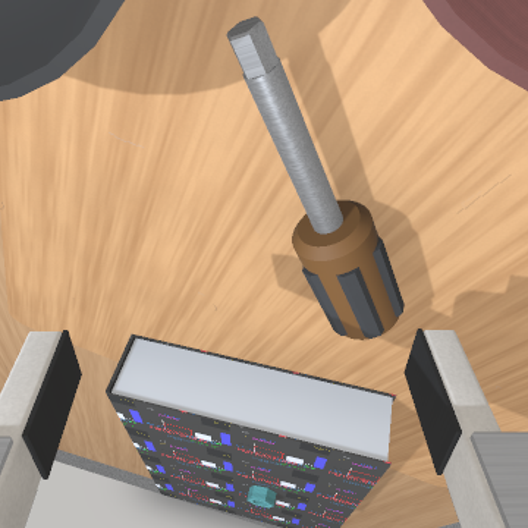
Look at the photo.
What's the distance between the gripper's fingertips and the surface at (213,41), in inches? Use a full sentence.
Measured from the fingertips, the surface at (213,41) is 3.2 inches away.
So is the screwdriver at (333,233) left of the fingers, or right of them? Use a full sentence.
The screwdriver at (333,233) lies to the gripper's right.
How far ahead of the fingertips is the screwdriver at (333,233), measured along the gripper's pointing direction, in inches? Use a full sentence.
Ignoring sideways offset, the screwdriver at (333,233) is ahead of the fingertips along the gripper's pointing direction by 1.2 inches.
